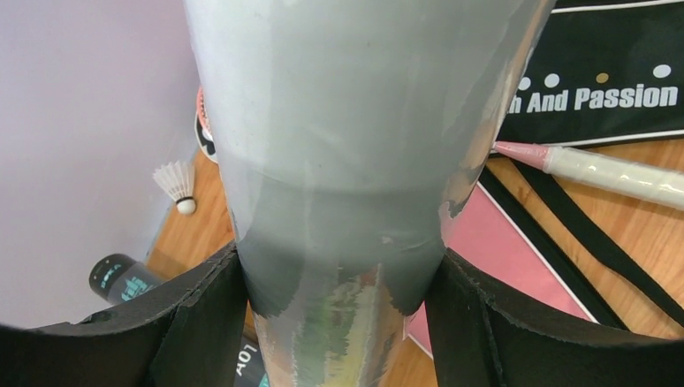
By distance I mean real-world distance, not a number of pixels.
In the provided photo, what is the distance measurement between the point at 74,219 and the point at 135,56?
0.255 meters

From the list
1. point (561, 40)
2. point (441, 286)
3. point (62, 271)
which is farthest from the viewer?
point (62, 271)

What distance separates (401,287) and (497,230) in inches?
9.86

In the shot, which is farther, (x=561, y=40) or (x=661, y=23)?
(x=561, y=40)

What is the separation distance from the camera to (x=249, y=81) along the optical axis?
0.064 meters

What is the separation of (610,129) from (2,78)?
2.132ft

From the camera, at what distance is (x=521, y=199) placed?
0.343m

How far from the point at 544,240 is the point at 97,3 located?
1.962 ft

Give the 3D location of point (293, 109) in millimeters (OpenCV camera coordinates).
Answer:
(-8, -14, 64)

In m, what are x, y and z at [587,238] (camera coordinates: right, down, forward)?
(0.200, 0.036, 0.308)

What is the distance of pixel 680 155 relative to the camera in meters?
0.293

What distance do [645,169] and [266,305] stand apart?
0.993 ft

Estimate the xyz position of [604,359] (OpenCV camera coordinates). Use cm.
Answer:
(3.3, 2.1, 4.7)

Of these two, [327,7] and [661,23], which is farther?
[661,23]

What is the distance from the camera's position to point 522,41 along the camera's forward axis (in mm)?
63

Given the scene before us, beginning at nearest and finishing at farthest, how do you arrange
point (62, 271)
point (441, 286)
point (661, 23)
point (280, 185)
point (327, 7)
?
point (327, 7) → point (280, 185) → point (441, 286) → point (661, 23) → point (62, 271)

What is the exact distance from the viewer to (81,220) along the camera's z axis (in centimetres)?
56.5

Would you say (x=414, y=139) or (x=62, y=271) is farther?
(x=62, y=271)

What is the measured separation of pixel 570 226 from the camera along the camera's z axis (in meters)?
0.317

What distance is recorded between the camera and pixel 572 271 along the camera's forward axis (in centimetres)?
29.3

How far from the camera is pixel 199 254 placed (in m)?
0.564

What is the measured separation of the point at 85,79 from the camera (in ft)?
1.690

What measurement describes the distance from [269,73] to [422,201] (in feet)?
0.131
